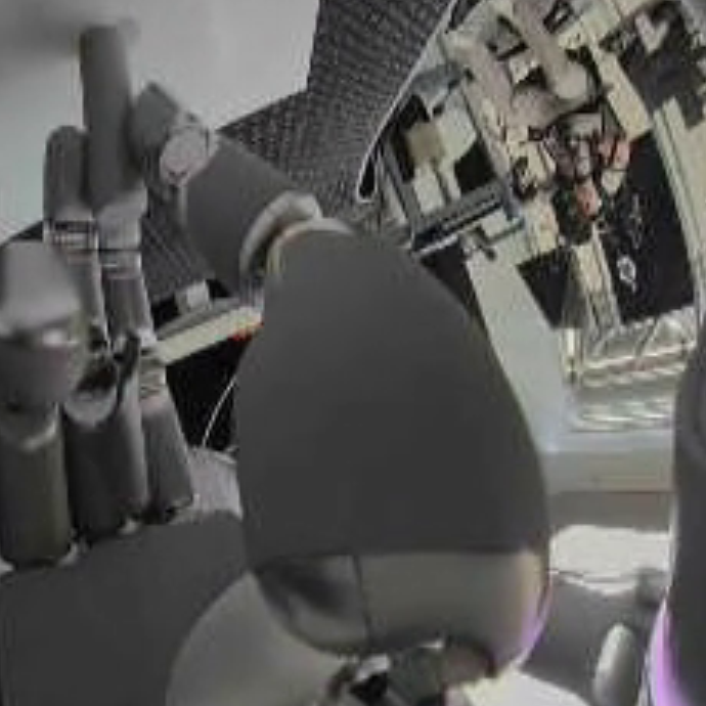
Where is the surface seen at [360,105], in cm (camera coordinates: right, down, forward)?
(1.3, -14.6, 29.1)

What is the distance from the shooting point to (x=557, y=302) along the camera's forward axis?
2682 mm

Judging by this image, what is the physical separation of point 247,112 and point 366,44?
77mm

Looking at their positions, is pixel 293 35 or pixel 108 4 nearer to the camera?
pixel 108 4

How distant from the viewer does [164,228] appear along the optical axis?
0.302 m

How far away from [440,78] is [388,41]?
3.483 feet

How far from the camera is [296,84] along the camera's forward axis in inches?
8.23

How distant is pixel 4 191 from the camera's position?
135 millimetres

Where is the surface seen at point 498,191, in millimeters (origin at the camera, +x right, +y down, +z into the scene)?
(465, -373, 1233)

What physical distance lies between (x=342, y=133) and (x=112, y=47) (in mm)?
251

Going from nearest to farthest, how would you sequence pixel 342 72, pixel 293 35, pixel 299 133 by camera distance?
pixel 293 35 → pixel 342 72 → pixel 299 133

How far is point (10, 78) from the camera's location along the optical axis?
8.5 cm

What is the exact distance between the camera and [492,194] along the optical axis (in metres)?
1.226

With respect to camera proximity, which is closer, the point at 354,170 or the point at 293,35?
the point at 293,35

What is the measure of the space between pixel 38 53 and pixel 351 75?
19.3cm

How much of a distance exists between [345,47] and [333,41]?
0.014 m

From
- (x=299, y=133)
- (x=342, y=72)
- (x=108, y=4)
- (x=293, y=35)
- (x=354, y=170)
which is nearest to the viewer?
(x=108, y=4)

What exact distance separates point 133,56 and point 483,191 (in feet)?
4.036

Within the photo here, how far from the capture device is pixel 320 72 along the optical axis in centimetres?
21.7

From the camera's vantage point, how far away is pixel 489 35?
221.7 cm

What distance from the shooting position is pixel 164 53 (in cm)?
12.6

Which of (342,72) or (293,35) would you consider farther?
(342,72)

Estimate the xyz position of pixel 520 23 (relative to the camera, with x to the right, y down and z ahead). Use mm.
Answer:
(1080, -1427, 2064)
